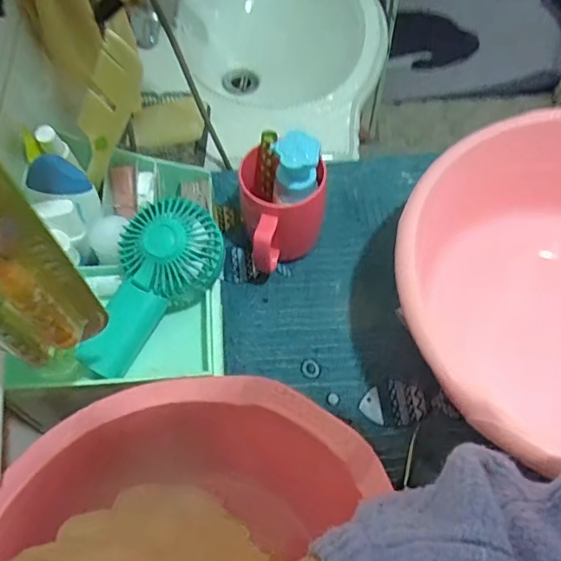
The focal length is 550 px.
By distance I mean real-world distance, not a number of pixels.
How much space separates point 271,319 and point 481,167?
244 millimetres

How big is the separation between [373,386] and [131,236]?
0.839ft

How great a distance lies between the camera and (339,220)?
0.598m

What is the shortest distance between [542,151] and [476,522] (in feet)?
1.309

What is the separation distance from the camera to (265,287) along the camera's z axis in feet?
1.857

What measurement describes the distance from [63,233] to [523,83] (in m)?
1.555

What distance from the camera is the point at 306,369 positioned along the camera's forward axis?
524mm

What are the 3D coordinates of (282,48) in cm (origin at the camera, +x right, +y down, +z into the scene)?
(0.4, -47.3, 111.8)

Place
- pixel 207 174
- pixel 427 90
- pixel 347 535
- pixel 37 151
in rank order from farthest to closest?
pixel 427 90 > pixel 207 174 > pixel 37 151 > pixel 347 535

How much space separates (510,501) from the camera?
236 millimetres

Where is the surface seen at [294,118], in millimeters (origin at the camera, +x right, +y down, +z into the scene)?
(19, -219, 741)

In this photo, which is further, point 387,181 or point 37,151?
point 387,181

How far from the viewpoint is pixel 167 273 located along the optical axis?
407mm

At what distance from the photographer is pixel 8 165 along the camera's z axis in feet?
1.560

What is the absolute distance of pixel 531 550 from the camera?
0.209 metres

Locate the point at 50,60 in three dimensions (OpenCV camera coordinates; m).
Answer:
(-0.237, -0.227, 0.568)

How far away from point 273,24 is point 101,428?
919 millimetres

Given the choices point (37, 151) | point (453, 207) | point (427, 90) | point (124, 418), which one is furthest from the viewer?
point (427, 90)

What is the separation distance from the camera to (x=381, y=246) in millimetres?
577

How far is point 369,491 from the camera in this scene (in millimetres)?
361

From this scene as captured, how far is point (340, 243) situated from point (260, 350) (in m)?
0.144

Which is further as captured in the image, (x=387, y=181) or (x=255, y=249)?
(x=387, y=181)

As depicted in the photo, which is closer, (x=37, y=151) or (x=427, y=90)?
(x=37, y=151)
